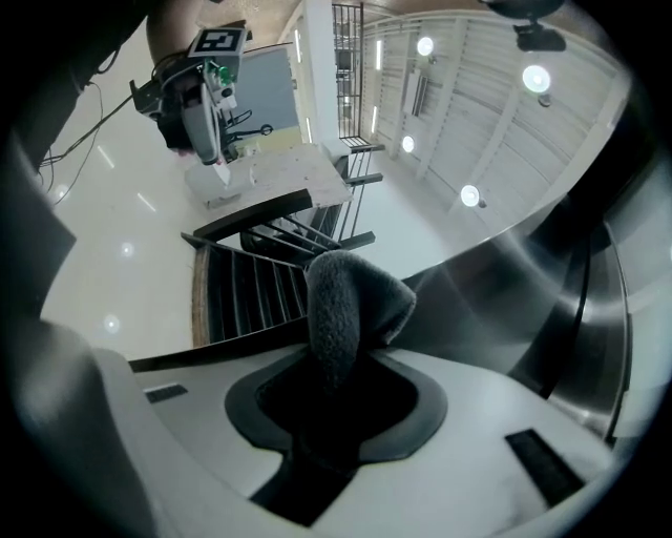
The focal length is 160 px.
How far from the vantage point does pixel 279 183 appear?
6.262 ft

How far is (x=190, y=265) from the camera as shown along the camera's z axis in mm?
1183

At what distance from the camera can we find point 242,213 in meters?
1.407

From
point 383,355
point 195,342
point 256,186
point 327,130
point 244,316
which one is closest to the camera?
point 383,355

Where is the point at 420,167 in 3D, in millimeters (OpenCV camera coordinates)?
(2507, -2869, 3964)

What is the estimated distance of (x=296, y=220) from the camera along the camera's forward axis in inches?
68.96

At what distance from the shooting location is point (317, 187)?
1.854 meters

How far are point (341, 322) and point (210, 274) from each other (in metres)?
1.682

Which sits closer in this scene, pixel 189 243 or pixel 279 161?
pixel 189 243

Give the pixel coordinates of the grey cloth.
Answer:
[352,305]

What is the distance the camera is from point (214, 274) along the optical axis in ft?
4.366

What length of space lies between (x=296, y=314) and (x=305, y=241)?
0.967m

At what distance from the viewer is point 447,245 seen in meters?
3.284

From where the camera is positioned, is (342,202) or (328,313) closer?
(328,313)

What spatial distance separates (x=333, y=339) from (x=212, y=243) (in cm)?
185.2

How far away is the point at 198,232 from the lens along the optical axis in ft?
4.373

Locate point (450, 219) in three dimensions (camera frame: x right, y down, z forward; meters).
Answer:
(3.121, -1.224, 3.679)

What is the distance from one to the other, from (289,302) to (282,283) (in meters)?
0.285
